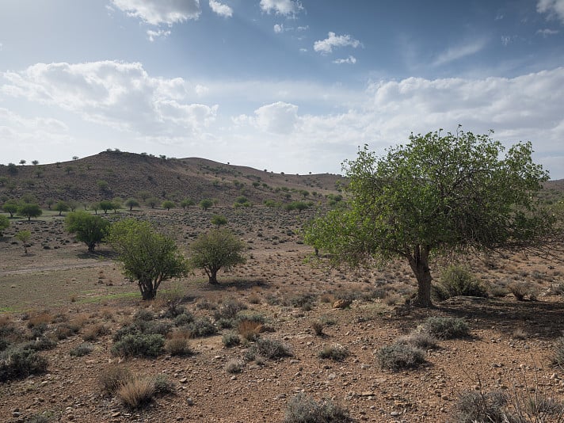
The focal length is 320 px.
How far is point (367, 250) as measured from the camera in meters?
12.7

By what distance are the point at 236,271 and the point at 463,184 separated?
27.4 meters

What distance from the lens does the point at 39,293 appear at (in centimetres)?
2913

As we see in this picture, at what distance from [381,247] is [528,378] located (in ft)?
20.7

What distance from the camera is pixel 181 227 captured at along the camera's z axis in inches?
2684

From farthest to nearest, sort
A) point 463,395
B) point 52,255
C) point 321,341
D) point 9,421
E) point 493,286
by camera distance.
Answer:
point 52,255 → point 493,286 → point 321,341 → point 9,421 → point 463,395

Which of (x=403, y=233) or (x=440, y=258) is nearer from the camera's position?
(x=403, y=233)

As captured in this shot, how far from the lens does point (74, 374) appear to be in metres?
9.50

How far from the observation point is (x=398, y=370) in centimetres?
785

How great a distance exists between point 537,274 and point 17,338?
3167 centimetres

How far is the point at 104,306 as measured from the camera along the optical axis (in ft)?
71.6

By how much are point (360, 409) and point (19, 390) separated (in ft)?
29.5

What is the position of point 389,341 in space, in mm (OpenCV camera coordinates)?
(3422, 4129, 10063)

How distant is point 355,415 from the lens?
6158 mm

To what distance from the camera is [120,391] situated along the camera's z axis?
7.44m

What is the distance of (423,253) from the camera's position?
13.2 metres

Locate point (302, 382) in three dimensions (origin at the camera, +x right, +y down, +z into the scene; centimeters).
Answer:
(51, 425, 788)

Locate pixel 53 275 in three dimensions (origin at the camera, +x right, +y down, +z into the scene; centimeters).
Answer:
(-2707, 759, 3791)

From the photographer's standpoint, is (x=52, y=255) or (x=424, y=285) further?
(x=52, y=255)

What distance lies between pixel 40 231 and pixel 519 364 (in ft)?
252

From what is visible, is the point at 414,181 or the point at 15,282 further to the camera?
the point at 15,282

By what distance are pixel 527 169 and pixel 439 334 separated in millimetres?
7202

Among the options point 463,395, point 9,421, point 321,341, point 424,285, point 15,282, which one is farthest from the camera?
point 15,282
